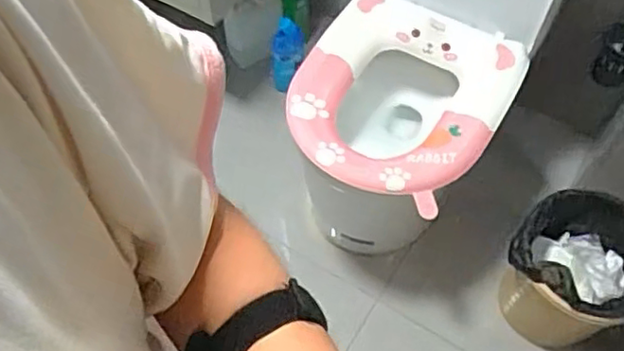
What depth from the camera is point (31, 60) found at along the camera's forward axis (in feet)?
0.660

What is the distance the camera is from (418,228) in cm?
148.9

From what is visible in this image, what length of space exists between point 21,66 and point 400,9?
3.777ft

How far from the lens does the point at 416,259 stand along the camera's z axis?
1.487 metres

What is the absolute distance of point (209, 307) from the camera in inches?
12.76

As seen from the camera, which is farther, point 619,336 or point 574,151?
point 574,151

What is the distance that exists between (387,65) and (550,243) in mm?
494

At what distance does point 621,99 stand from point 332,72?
62.4 centimetres

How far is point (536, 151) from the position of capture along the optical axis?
4.857ft

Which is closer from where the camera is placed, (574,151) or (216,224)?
(216,224)

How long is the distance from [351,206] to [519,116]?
438 millimetres

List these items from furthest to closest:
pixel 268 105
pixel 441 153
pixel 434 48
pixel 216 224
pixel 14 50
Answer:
pixel 268 105 → pixel 434 48 → pixel 441 153 → pixel 216 224 → pixel 14 50

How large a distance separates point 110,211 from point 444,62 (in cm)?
109.7

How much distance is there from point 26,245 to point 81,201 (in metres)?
0.042

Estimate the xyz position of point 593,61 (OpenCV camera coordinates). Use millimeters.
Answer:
(599, -244, 1375)

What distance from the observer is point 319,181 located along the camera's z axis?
152.4 centimetres

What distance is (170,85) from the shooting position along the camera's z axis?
1.016ft

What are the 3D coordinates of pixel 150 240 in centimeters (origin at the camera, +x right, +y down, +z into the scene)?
(-7.1, 2.9, 27.8)

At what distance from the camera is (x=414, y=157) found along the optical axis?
1.122 meters

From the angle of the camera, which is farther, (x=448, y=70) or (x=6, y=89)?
(x=448, y=70)

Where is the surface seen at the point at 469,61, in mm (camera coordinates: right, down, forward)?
(302, -220, 1238)

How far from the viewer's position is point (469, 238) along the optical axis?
146.5cm

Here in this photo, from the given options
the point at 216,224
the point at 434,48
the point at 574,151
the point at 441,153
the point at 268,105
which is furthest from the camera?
the point at 268,105
